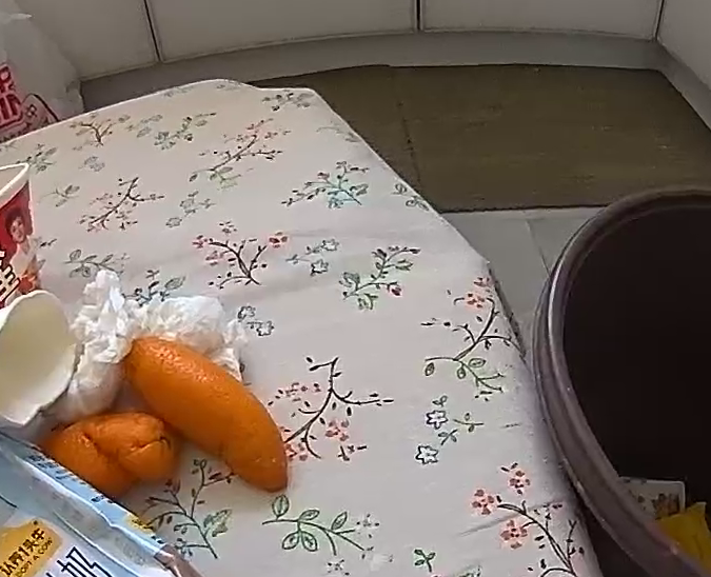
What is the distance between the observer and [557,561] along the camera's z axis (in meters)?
0.23

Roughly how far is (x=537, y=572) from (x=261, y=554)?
10.9 centimetres

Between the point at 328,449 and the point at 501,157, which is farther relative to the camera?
the point at 501,157

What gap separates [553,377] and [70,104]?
0.91m

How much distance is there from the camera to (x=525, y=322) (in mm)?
665

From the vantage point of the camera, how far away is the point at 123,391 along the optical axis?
10.72 inches

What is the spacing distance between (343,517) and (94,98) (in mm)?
982

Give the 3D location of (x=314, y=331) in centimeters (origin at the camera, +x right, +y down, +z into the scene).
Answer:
(-2.0, 2.1, 32.0)

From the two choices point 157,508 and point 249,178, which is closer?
point 157,508

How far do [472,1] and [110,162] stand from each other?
71.9 centimetres

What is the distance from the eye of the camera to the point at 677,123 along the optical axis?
94.3 centimetres

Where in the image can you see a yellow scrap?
[694, 541]

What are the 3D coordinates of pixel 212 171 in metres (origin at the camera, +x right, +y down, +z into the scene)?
(-0.095, -0.081, 0.426)

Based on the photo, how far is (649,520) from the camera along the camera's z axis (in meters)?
0.20

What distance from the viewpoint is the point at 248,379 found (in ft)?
0.99

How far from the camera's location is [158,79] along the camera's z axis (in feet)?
3.33

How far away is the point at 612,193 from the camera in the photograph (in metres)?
0.81

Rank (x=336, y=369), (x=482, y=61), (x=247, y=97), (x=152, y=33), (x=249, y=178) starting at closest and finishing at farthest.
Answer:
(x=336, y=369)
(x=249, y=178)
(x=247, y=97)
(x=152, y=33)
(x=482, y=61)

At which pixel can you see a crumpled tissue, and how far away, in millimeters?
(157, 320), 297 millimeters
